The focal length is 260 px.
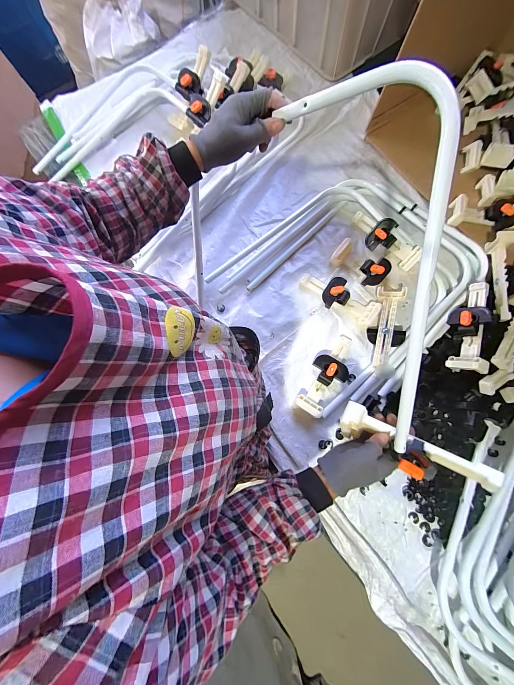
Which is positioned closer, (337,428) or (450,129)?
(450,129)

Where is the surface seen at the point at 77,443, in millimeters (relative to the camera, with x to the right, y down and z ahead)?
(-92, 51, 132)

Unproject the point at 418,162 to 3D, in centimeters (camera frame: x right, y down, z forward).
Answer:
(50.3, -55.9, 80.6)

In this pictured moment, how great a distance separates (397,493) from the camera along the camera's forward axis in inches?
21.61

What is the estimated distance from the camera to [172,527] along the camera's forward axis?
174 mm

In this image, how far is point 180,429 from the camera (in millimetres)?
170

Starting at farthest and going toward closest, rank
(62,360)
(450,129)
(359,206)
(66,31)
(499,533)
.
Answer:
1. (66,31)
2. (359,206)
3. (499,533)
4. (450,129)
5. (62,360)

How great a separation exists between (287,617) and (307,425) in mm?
1147

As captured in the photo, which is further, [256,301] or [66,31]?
[66,31]

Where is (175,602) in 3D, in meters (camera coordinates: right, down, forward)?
(-0.057, 0.183, 0.183)

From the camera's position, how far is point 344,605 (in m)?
1.120

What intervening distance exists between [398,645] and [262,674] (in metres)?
0.570

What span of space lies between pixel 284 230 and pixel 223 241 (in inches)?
6.26

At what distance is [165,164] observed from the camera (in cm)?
33.5

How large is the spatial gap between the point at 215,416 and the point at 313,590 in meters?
1.453

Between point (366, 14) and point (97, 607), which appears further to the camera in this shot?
point (366, 14)

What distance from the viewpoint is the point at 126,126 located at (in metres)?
0.773

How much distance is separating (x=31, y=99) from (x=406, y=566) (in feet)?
5.977

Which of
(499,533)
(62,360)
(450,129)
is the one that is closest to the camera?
(62,360)

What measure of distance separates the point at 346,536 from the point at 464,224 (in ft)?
2.604

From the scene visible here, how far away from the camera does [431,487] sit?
544 mm

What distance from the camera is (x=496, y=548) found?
50.7 centimetres

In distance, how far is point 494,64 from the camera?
0.712 metres
